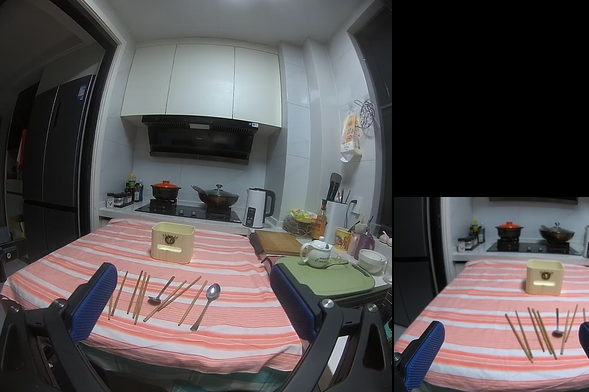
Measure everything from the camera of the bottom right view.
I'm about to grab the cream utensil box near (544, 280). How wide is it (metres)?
I'd say 0.161 metres.

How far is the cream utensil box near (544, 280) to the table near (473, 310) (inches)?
Close to 12.7 inches.

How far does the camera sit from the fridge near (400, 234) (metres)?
Maybe 1.088 metres.

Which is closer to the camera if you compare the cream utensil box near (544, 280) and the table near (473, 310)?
The table, it seems.

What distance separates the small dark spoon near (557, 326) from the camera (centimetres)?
That's 50.3 centimetres.

